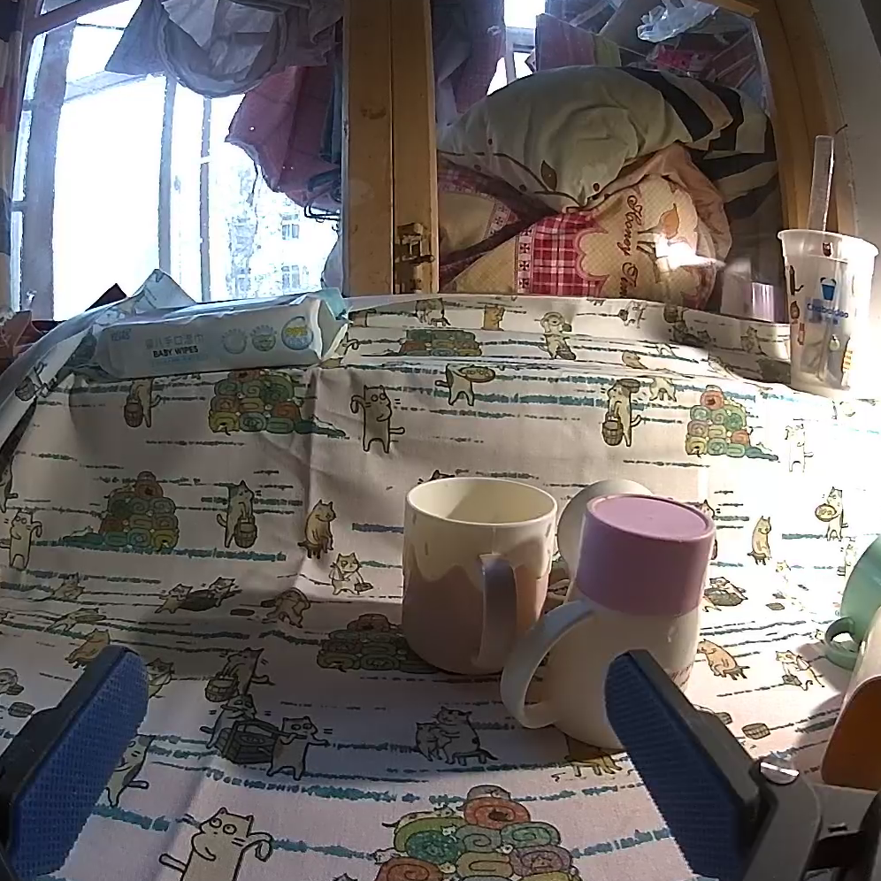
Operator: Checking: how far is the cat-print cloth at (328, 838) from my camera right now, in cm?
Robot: 18.0 cm
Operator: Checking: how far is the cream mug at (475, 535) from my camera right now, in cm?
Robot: 25.4 cm
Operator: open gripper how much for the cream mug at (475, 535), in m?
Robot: 0.075 m
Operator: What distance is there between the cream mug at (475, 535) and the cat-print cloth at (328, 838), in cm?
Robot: 15.1 cm
